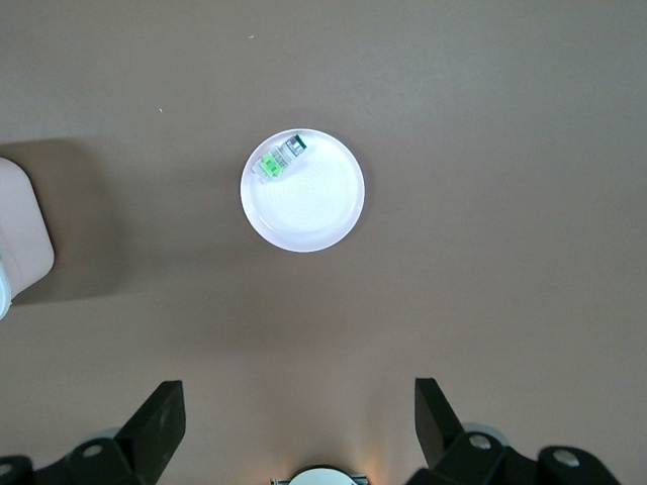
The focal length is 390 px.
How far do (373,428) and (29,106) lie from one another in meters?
0.769

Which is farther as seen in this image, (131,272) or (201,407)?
(201,407)

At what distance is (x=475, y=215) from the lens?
1.982ft

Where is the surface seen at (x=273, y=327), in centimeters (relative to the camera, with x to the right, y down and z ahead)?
(-8.8, 14.2, 66.4)

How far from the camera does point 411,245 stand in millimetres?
619

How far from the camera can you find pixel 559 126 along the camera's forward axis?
565mm

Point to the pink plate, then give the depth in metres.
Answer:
(313, 207), 0.601 metres

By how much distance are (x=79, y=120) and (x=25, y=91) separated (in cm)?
8.1

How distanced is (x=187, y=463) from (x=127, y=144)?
599 millimetres

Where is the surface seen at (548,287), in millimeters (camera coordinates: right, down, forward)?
(366, 71, 637)

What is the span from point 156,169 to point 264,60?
0.748ft

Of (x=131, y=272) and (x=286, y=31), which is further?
(x=131, y=272)

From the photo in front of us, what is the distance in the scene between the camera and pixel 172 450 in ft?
0.446

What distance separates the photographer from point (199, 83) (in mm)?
554

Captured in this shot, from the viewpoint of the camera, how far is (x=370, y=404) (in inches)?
27.83

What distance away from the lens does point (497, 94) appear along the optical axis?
0.553m

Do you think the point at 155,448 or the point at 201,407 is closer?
the point at 155,448

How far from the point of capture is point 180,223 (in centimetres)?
61.4
